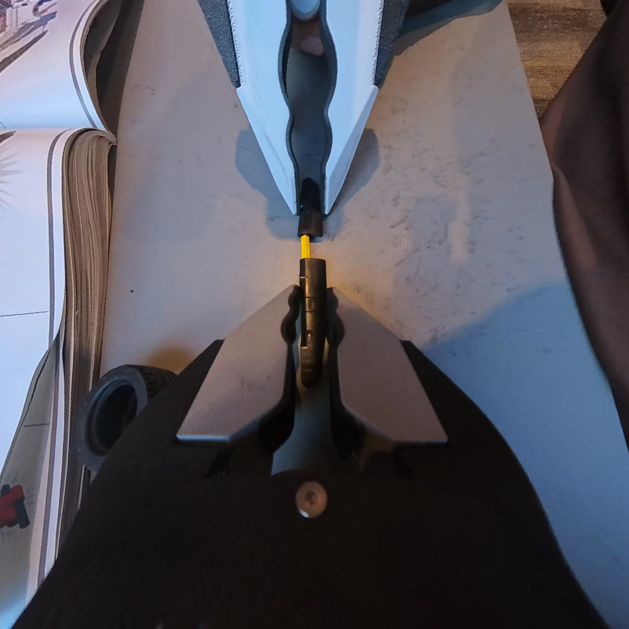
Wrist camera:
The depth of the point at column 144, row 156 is 17 centimetres.
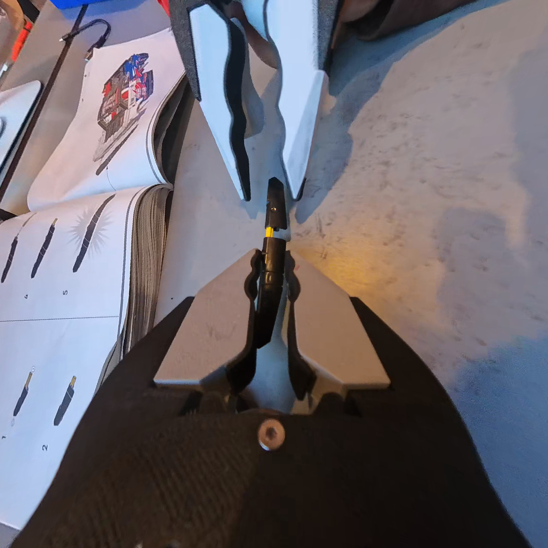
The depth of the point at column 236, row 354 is 7 centimetres.
